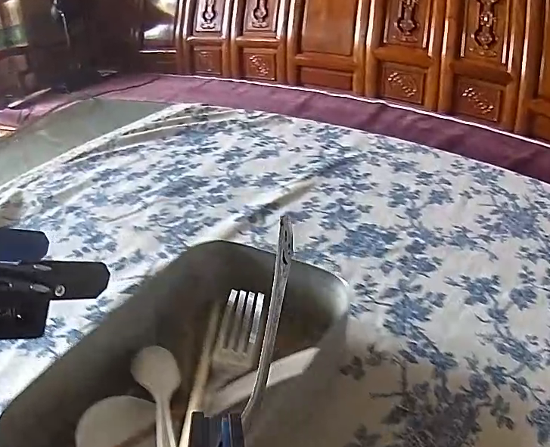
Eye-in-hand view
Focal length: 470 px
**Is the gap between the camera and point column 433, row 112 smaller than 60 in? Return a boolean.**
true

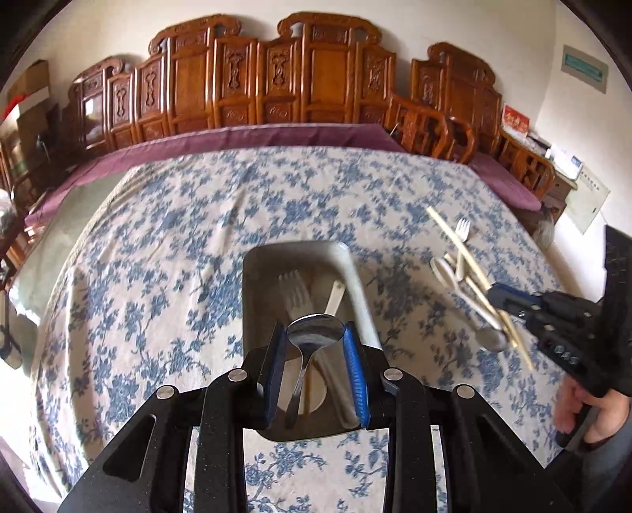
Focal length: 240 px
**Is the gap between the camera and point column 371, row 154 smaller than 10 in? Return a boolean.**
false

